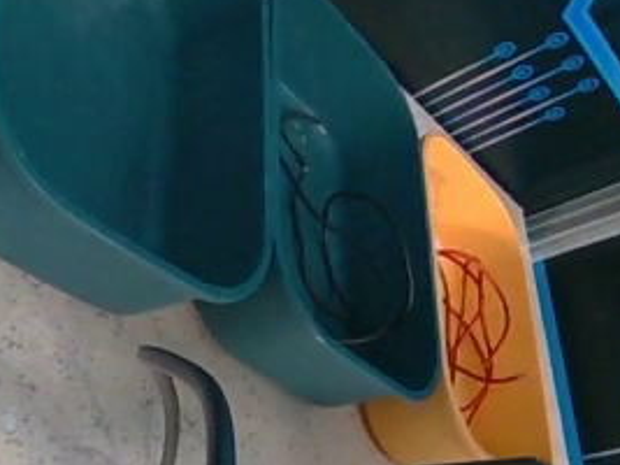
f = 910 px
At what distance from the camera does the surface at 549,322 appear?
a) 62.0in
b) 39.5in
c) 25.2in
b)
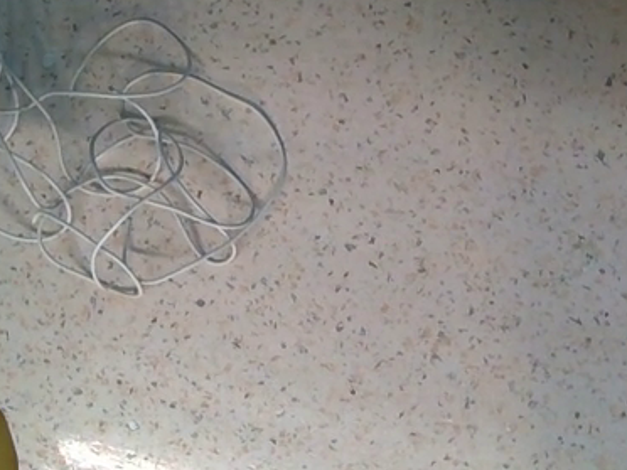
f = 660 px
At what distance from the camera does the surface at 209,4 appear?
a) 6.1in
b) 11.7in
b)
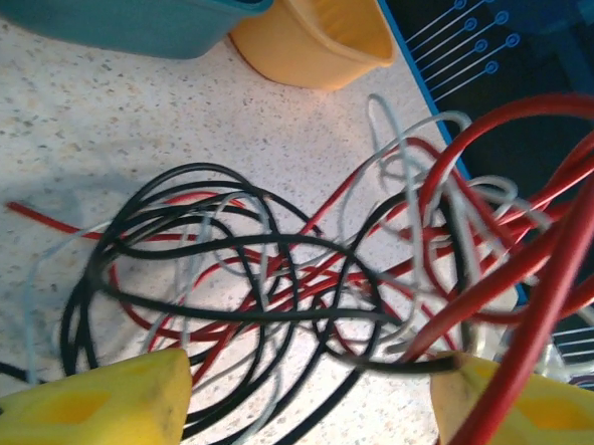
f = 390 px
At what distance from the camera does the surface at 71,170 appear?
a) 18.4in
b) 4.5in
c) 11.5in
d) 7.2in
d)
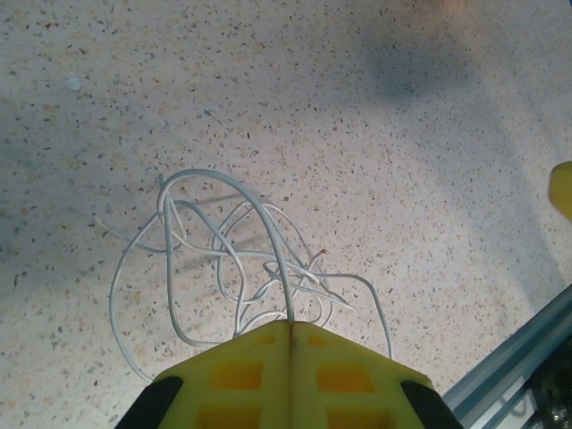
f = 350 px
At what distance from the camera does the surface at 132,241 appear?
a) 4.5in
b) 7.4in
b)
